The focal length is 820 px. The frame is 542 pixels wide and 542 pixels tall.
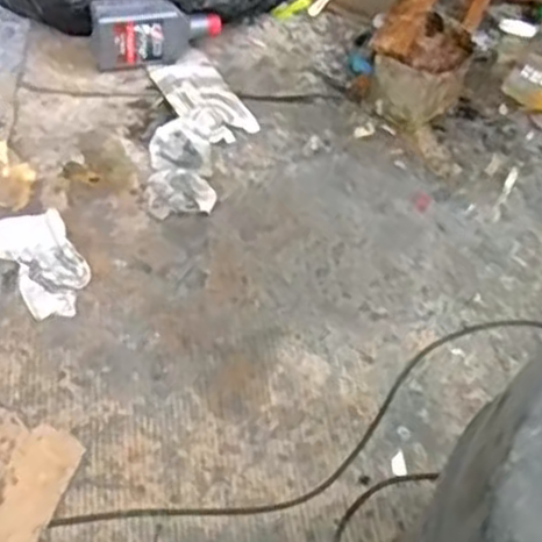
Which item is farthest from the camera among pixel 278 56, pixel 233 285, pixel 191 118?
pixel 278 56

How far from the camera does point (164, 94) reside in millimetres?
1374

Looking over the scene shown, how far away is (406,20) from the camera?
1414 millimetres

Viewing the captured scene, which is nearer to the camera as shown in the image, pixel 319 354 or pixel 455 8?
pixel 319 354

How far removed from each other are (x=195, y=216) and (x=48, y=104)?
1.125 ft

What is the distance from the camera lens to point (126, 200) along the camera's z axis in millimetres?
1223

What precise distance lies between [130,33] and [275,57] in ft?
0.927

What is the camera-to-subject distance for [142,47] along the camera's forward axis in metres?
1.407

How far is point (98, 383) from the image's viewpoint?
3.328 feet

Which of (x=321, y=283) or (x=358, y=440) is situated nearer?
(x=358, y=440)

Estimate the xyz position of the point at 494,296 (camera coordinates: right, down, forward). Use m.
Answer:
(0.317, 0.036, 1.214)

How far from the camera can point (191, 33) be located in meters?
1.433

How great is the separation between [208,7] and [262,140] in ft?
0.862

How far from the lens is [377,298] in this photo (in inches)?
46.34

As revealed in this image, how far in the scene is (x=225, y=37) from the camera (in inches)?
60.32

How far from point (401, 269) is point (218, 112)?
0.406 m

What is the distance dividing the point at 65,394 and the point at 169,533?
0.219 m

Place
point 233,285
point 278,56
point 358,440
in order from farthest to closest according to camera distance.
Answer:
1. point 278,56
2. point 233,285
3. point 358,440

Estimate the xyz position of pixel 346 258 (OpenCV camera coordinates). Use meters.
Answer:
(0.108, -0.018, 1.217)

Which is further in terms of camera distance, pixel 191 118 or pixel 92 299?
pixel 191 118

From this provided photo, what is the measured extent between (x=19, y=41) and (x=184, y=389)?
782 millimetres

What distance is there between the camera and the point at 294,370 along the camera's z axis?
1062 mm

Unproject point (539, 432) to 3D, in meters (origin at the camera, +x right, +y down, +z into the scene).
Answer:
(0.161, 0.098, 0.516)
